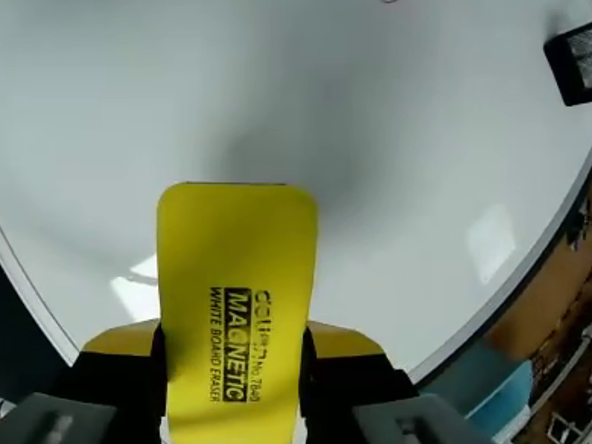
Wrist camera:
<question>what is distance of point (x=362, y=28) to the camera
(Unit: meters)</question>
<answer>0.188 meters from the camera.</answer>
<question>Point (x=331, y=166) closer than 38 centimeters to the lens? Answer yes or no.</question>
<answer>Yes.</answer>
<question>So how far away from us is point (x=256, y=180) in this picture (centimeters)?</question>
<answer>18.5 centimeters, roughly.</answer>
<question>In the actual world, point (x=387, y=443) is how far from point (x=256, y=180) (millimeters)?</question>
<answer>Approximately 157 millimeters.</answer>
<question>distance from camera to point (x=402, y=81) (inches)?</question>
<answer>Its depth is about 7.8 inches.</answer>
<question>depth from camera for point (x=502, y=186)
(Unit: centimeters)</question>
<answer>It's about 22.9 centimeters away.</answer>
